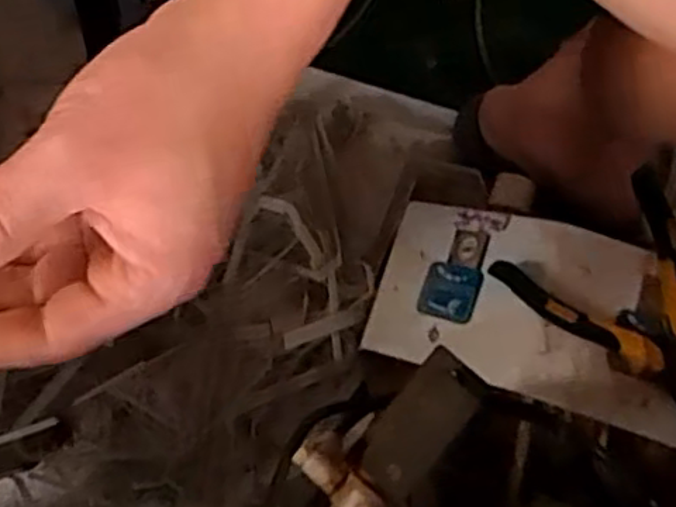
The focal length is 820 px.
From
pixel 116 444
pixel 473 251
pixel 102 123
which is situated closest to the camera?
pixel 102 123

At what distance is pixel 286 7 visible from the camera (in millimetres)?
253

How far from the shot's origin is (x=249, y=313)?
688mm

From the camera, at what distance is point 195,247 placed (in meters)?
0.26

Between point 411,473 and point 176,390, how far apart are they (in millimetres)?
337

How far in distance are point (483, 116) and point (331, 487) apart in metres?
0.38

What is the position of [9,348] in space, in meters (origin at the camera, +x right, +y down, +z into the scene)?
(-0.108, 0.031, 0.264)

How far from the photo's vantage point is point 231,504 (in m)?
0.65

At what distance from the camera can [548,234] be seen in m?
0.56

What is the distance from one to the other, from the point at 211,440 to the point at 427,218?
0.25 m

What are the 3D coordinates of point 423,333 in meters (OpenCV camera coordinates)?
(0.059, 0.056, 0.595)

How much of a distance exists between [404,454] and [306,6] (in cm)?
22.3

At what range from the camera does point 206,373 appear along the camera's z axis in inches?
26.64

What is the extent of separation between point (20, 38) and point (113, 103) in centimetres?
57.3

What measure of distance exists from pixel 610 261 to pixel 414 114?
0.24 meters

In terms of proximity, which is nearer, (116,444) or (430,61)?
(116,444)

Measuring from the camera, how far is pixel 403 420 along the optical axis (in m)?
0.41

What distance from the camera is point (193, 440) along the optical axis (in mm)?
668

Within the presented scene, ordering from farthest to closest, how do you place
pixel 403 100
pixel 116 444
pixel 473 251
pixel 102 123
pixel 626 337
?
pixel 403 100 → pixel 116 444 → pixel 473 251 → pixel 626 337 → pixel 102 123

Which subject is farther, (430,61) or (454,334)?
(430,61)

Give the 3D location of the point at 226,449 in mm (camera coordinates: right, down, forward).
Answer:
(-91, 158, 664)

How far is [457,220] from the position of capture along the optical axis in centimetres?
60.5

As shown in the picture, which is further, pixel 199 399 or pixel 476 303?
pixel 199 399
